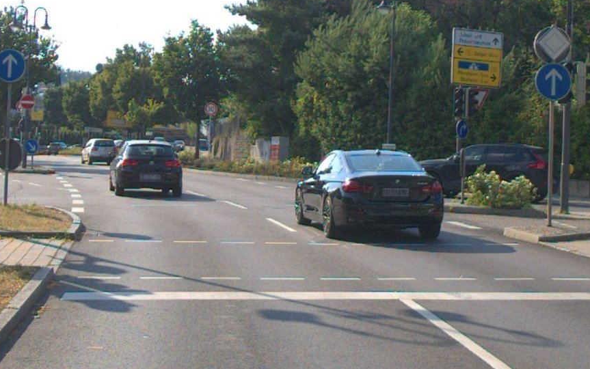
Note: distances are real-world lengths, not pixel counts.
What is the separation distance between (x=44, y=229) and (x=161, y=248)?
2316 millimetres

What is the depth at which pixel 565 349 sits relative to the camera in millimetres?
8419

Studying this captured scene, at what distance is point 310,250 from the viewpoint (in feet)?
51.1

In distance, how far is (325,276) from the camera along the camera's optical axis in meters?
12.4

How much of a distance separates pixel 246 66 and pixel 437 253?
135ft

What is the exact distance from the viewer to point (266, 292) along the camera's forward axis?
1109cm

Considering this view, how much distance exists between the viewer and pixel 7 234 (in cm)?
1601

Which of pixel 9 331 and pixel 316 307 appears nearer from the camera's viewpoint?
pixel 9 331

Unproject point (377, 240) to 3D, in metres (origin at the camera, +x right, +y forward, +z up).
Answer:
(1.27, 17.23, -0.82)

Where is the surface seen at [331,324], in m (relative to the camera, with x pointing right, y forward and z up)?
(0.30, 9.29, -1.11)

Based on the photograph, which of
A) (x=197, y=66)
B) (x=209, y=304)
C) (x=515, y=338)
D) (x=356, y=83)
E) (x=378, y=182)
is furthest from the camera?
(x=197, y=66)

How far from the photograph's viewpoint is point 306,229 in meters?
19.2

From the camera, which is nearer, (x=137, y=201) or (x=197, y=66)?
(x=137, y=201)

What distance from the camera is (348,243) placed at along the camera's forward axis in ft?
54.7

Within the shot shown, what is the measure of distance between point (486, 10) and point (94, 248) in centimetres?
4272

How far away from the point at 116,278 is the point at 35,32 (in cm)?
4719

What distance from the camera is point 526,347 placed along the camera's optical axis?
8.50 m

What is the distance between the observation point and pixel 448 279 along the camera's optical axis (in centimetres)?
1246

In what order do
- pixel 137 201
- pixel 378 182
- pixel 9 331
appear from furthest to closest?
pixel 137 201, pixel 378 182, pixel 9 331

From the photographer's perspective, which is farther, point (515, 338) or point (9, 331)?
point (515, 338)

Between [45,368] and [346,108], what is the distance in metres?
38.4

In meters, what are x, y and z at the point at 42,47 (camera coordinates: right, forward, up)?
(-13.16, 56.67, 6.77)

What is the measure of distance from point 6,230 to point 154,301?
6.49 metres
